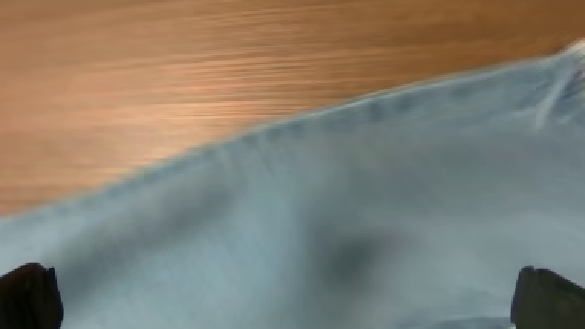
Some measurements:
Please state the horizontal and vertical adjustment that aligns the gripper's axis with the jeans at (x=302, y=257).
right: 0.8 centimetres; down: 10.7 centimetres

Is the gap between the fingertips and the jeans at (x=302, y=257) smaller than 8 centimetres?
no

